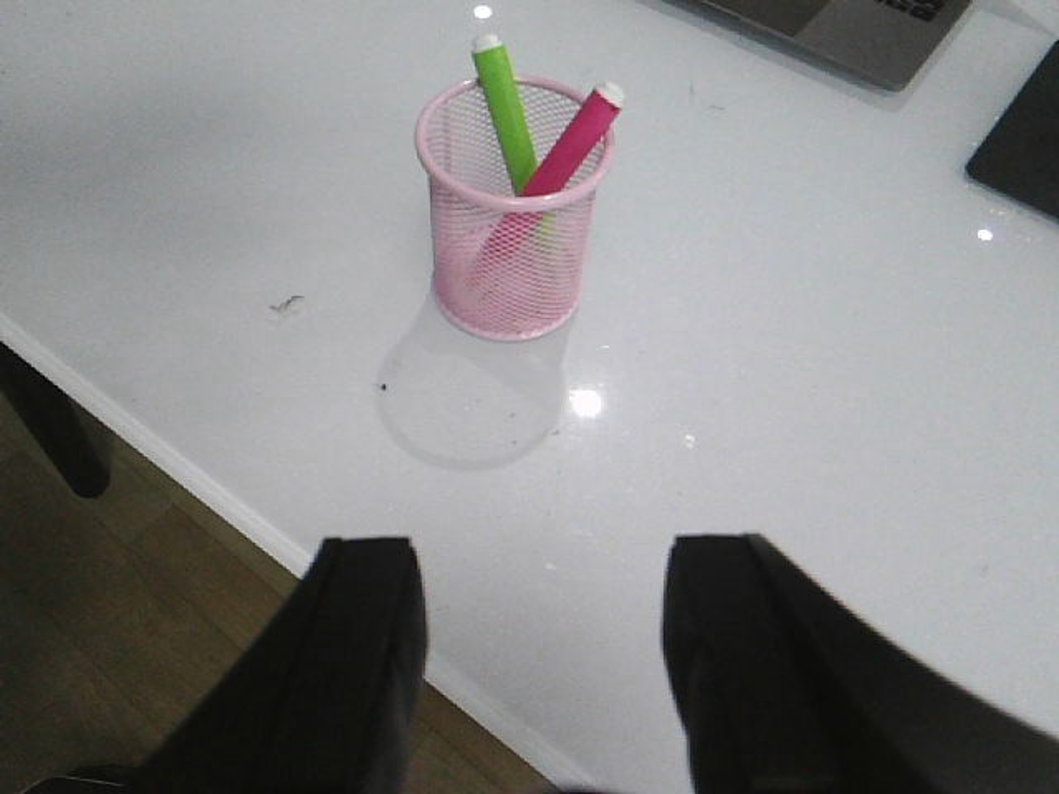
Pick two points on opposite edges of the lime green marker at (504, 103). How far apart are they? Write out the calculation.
Actual span ≈ 6.6 cm
Edges: (484, 36), (527, 180)
Span in the image = √((527 − 484)² + (180 − 36)²) = 150 px
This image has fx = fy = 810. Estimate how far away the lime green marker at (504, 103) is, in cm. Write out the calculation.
Depth = focal length × actual span / span in the image = 810 × 6.6 / 150 = 35.6 cm
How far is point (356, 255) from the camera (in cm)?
44.8
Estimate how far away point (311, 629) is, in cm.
9.2
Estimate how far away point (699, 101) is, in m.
0.540
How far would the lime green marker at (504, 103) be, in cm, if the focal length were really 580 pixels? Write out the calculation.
Depth = focal length × actual span / span in the image = 580 × 6.6 / 150 = 25.5 cm
